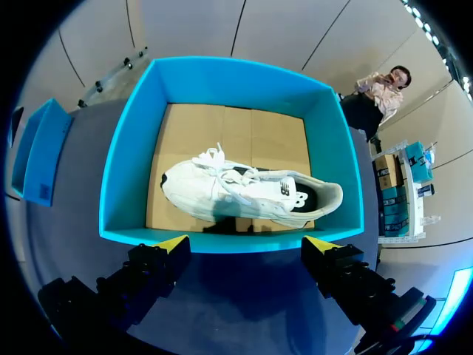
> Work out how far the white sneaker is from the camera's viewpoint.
roughly 220 mm
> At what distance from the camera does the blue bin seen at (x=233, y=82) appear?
roughly 269 mm
